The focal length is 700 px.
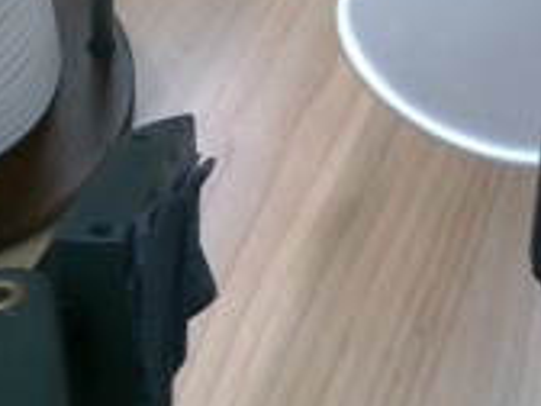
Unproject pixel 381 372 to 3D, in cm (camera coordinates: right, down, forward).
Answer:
(3.1, 4.6, 19.4)

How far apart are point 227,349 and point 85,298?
4.77 inches

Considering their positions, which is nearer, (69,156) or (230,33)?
(69,156)

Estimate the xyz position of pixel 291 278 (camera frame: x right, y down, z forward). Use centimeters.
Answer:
(0.6, 2.1, 20.2)

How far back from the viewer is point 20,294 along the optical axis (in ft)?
0.229

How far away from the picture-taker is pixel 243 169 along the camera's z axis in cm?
21.5

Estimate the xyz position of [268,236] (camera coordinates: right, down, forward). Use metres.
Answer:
(0.000, 0.010, 0.207)

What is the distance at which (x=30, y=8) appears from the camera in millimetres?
169

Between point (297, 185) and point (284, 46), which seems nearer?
point (297, 185)

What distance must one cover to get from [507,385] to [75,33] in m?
0.164

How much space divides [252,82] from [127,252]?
165mm

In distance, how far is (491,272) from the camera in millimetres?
212

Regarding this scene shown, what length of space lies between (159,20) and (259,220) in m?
0.080

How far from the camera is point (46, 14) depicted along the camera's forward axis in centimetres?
18.3

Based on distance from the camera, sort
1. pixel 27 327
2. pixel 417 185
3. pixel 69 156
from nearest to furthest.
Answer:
pixel 27 327
pixel 69 156
pixel 417 185

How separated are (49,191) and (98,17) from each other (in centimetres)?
5.1

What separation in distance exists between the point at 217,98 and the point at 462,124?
0.100m

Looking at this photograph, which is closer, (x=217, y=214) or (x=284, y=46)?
(x=217, y=214)

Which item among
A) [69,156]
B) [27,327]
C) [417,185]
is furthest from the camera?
[417,185]

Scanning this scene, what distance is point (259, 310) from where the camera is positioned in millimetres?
197

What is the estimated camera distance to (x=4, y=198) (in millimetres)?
189

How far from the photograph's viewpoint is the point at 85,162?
0.648 ft

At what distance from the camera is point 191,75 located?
0.745 feet
